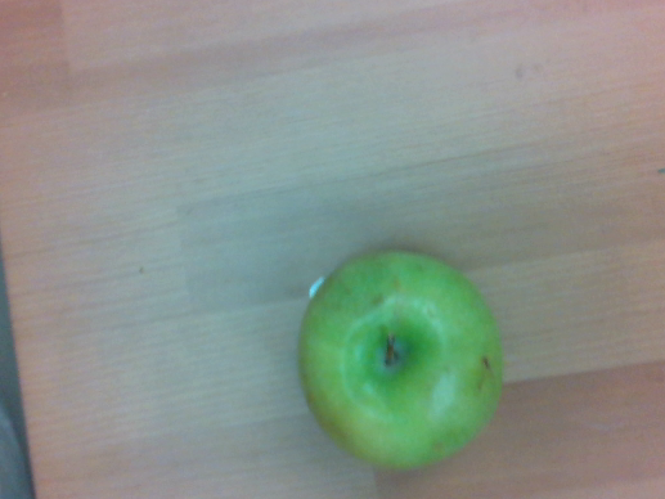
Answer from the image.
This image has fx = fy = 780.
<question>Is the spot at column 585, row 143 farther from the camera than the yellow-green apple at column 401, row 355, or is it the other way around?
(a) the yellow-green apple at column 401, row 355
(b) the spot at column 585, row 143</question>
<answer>b</answer>
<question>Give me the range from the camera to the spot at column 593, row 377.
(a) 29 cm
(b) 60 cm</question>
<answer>a</answer>
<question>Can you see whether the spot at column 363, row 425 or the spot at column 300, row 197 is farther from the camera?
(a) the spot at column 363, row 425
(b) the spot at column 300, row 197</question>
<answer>b</answer>
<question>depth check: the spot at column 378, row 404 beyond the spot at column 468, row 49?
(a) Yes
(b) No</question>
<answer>b</answer>
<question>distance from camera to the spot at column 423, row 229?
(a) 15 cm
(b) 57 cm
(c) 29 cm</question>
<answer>c</answer>
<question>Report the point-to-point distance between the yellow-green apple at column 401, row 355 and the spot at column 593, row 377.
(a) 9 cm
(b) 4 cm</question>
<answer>a</answer>
